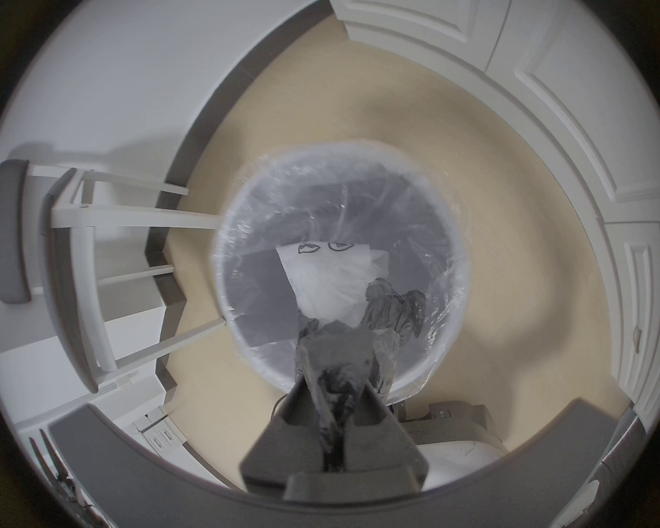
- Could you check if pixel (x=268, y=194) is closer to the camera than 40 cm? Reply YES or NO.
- YES.
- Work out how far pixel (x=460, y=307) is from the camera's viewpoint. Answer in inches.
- 4.1 in.
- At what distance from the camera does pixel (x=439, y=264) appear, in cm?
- 11.8 cm.
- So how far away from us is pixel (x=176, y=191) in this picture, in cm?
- 48.9 cm.
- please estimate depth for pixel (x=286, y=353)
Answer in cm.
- 17.7 cm.
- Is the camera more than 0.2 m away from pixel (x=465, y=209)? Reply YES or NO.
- YES.
